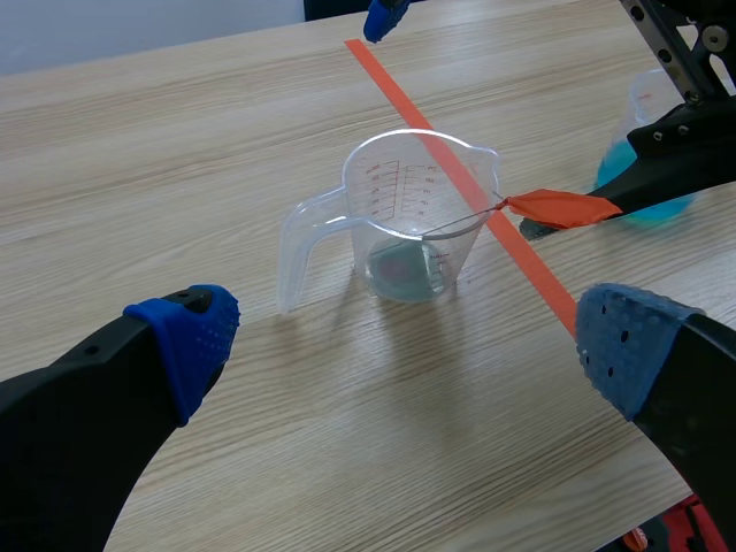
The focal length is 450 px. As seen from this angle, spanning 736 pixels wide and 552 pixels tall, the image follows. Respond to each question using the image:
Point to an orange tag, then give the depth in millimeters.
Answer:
[564,207], 178 millimeters

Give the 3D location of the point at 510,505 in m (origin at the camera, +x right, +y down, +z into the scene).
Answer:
(0.075, 0.120, 0.244)

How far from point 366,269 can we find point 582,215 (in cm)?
15.6

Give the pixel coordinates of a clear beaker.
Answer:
[403, 220]

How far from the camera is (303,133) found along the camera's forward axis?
1.405 feet

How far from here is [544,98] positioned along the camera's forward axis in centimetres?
47.2

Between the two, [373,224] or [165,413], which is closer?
[165,413]

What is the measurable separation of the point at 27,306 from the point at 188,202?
0.136 meters

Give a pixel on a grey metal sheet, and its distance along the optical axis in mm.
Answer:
(403, 270), 280 mm

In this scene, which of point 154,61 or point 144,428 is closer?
point 144,428

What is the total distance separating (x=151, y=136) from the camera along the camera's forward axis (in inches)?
16.62

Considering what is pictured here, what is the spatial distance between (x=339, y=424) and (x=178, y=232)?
0.657ft

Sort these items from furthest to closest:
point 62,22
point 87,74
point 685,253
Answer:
point 62,22 > point 87,74 > point 685,253

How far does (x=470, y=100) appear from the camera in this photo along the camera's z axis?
0.467 m

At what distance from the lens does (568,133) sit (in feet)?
1.434

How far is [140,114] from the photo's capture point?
44.2 cm

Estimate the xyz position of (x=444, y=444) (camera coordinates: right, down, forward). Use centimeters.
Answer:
(4.2, 9.3, 26.2)

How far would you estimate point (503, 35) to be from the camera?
55.1 cm

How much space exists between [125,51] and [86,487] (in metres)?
1.081

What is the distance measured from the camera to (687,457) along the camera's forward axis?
8.0 centimetres
